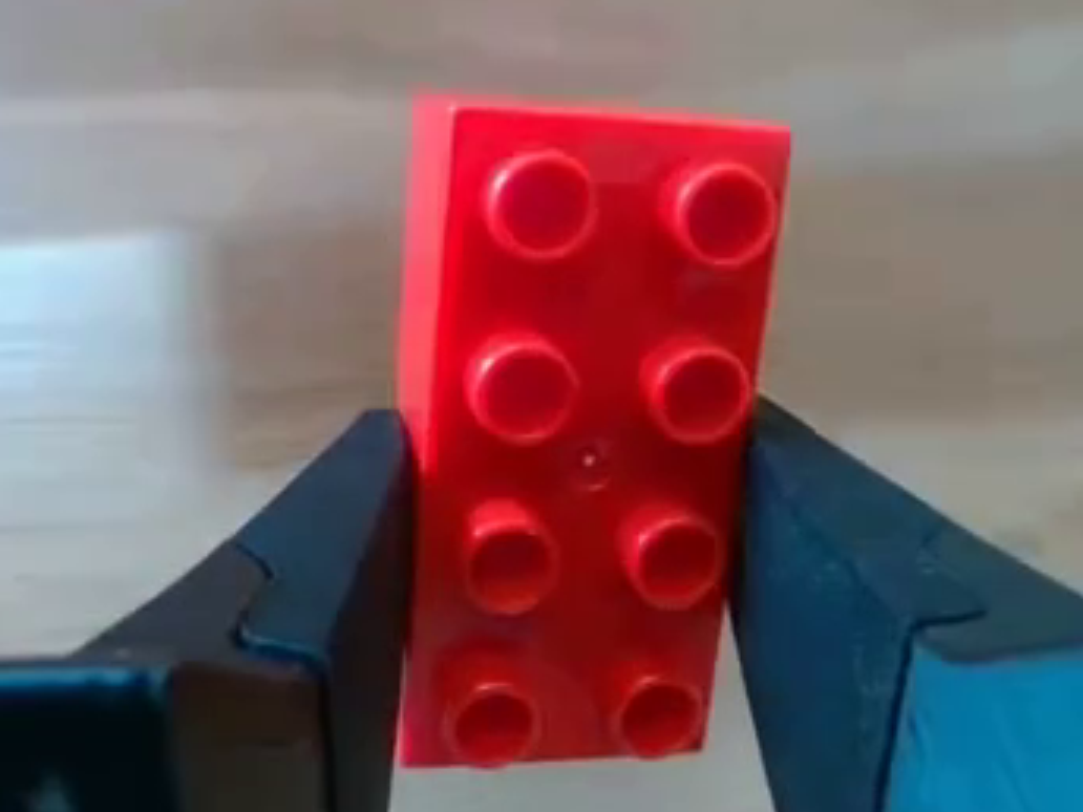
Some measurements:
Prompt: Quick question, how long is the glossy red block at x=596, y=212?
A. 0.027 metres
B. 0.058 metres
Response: B

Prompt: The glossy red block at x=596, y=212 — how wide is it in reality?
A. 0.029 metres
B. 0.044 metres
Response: A

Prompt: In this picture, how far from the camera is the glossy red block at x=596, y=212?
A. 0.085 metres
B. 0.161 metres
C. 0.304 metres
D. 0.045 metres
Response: A

